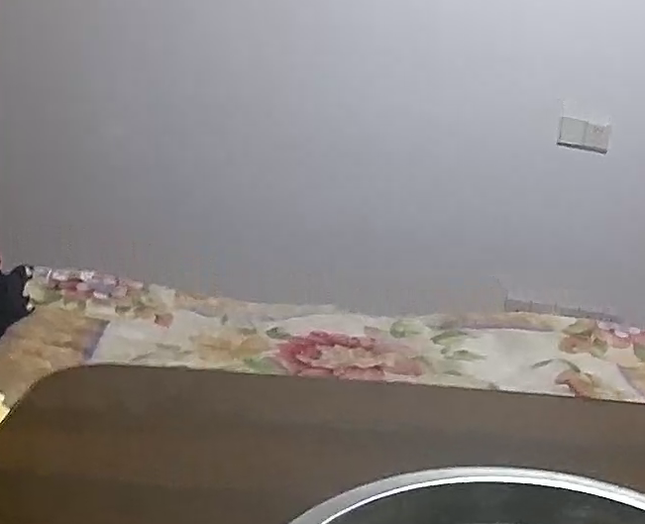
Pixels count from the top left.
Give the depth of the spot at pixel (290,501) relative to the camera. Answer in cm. ~35.9 centimeters
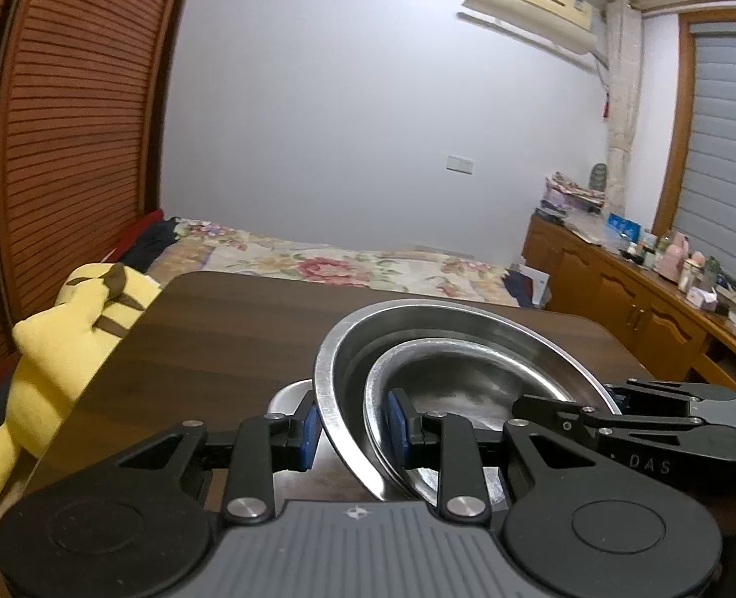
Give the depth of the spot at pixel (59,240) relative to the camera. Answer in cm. ~68.7 centimeters
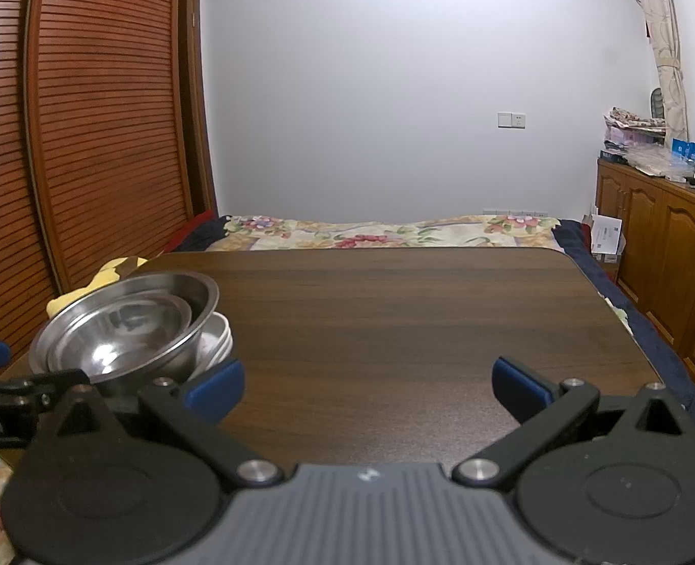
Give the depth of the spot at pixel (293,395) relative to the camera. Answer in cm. ~28.6 centimeters
